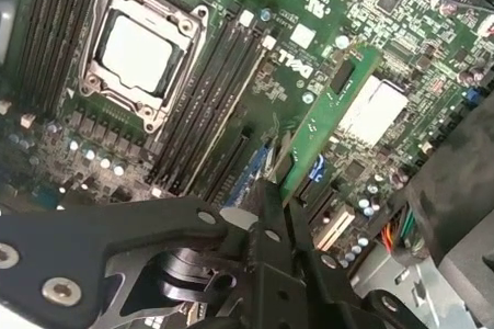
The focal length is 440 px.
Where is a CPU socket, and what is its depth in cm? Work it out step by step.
Location: (142, 47)
Edges: (87, 34), (189, 74)
Size in the image = √((189 - 87)² + (74 - 34)²) = 110 px
Actual size ≈ 7.8 cm
Distance from the camera = focal length · actual size / size in the image = 440 · 7.8 / 110 = 31.2 cm
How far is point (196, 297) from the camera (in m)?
0.114
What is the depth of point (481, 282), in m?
0.218
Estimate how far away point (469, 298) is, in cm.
22.3
